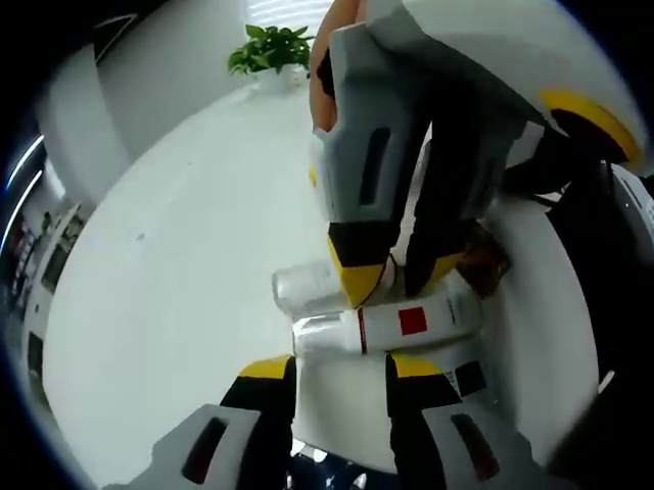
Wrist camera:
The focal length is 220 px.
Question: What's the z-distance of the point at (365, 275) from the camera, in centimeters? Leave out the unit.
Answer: 9.6

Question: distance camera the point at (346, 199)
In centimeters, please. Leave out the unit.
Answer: 6.9

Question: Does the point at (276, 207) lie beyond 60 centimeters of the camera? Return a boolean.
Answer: false

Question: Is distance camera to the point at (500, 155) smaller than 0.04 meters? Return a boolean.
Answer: false

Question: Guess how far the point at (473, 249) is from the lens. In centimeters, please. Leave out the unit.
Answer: 17.1

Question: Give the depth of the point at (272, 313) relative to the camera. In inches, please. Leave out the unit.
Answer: 6.1

